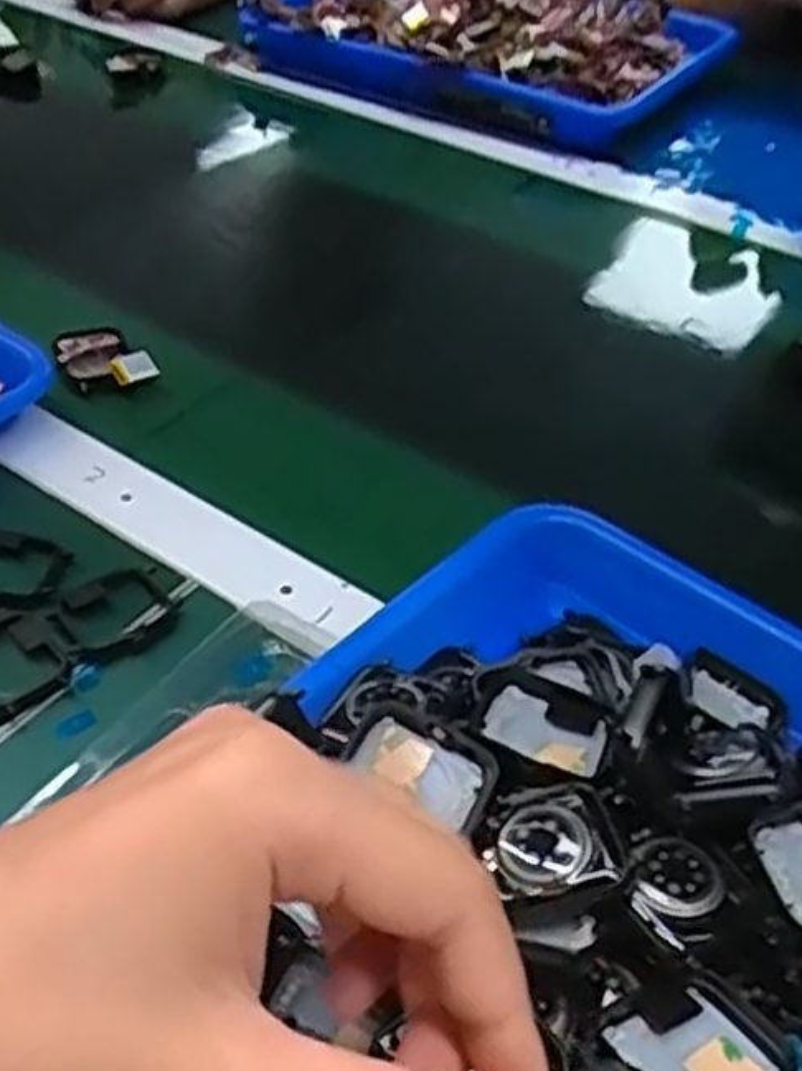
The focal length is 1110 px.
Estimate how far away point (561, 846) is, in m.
0.30
